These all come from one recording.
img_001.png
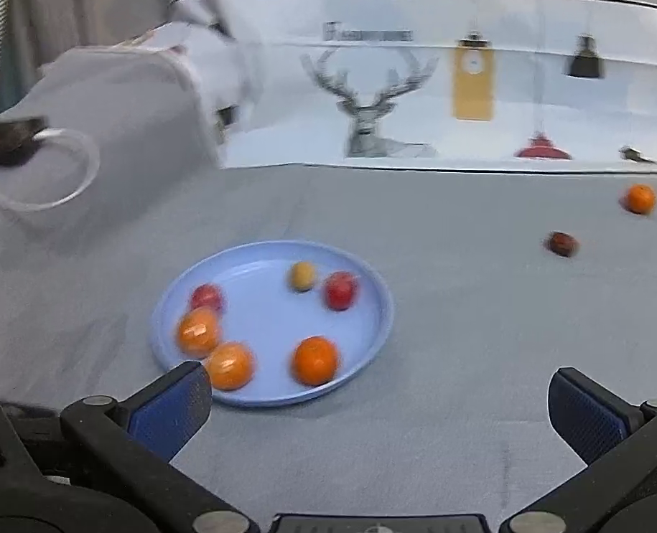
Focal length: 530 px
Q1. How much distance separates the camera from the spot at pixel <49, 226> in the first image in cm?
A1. 43.3 cm

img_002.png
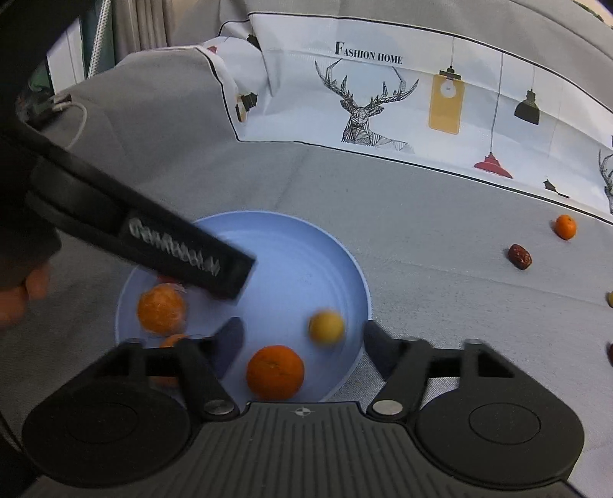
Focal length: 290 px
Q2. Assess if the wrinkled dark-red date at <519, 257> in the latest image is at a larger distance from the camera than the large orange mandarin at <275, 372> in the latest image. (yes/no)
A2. yes

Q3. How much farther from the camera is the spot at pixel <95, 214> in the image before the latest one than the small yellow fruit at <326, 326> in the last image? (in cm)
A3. 29.2 cm

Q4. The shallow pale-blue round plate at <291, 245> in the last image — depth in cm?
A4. 26.5 cm

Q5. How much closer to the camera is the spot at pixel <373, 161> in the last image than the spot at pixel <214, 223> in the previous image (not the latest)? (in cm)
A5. 20.3 cm

